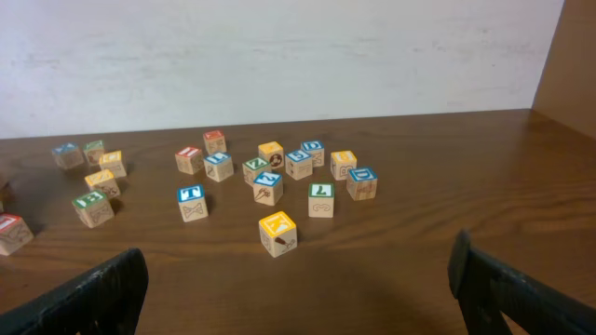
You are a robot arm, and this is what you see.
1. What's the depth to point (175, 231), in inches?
13.9
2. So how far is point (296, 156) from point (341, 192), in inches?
3.2
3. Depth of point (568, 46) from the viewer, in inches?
22.3
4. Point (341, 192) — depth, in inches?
16.2
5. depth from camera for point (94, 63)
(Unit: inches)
21.1
